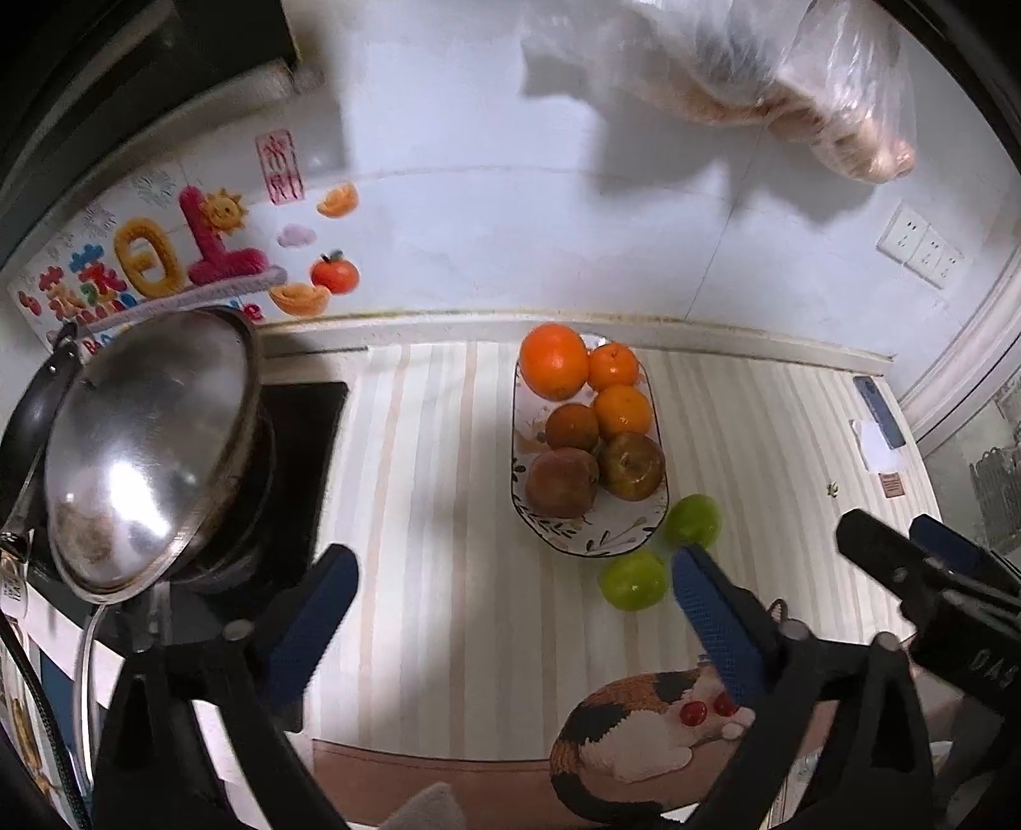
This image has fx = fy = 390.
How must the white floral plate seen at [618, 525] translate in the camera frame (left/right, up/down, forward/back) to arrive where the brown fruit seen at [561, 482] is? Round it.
6 centimetres left, 5 centimetres up and 3 centimetres back
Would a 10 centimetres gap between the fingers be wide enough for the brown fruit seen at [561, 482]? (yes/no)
yes
